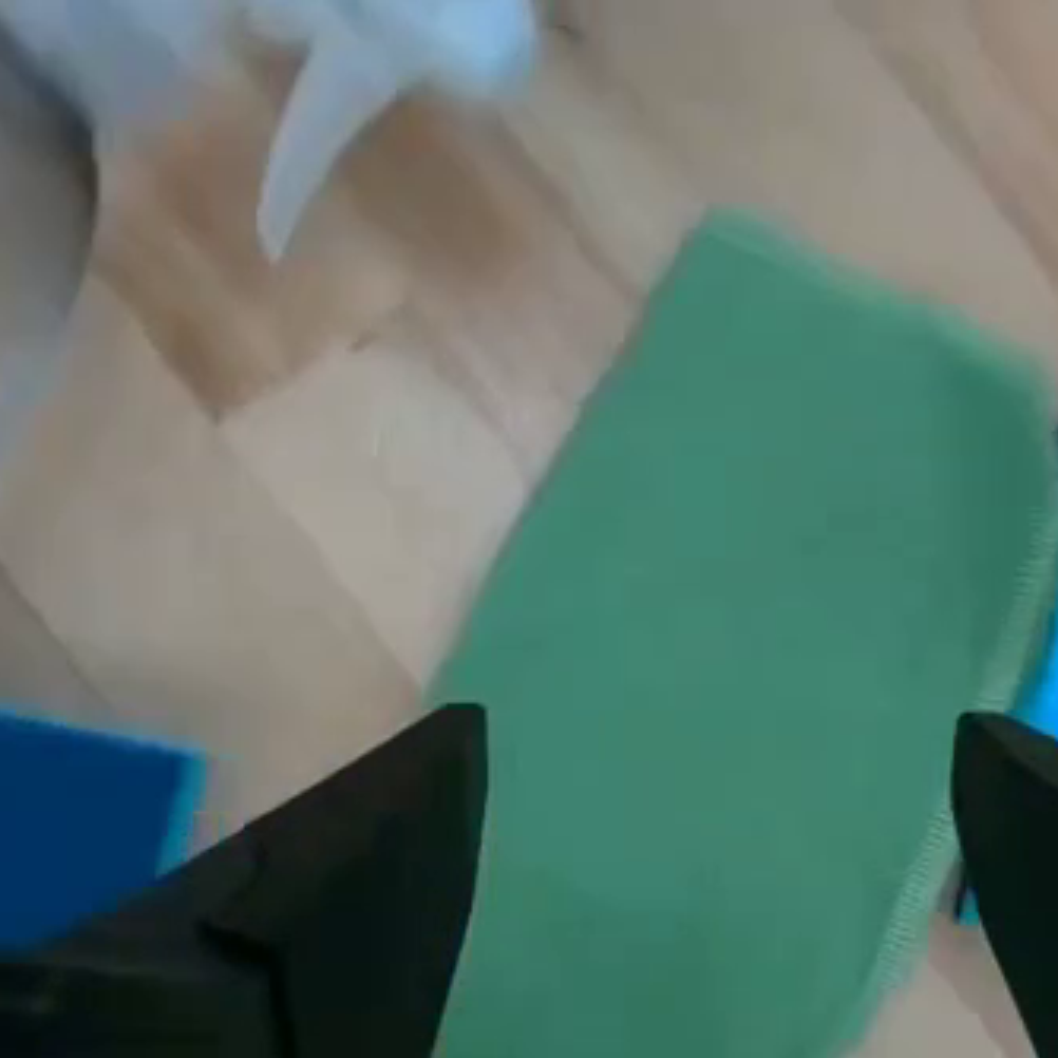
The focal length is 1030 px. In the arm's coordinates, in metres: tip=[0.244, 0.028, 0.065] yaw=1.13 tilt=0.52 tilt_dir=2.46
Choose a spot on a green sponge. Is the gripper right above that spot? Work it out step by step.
Green sponge: pixel (736, 669)
Where the gripper would land: (619, 741)
Offset right in the picture ≈ 0.022 m
Offset up in the picture ≈ 0.014 m
Picture right, in the arm's axes = (cos(yaw), sin(yaw)) = (cos(1.13), sin(1.13)) = (0.427, 0.904)
Picture up, in the arm's axes = (-sin(yaw), cos(yaw)) = (-0.904, 0.427)
Move = offset right × picture right + offset up × picture up = 0.022 × (0.427, 0.904) + 0.014 × (-0.904, 0.427) = (-0.003, 0.026) m
New position = tip + move = (0.244, 0.028) + (-0.003, 0.026) = (0.241, 0.054) m
Distance to move = √((-0.003)² + 0.026²) = 0.026 m
Lined up (within 0.02 m)? 0.026 ≥ 0.02, so no
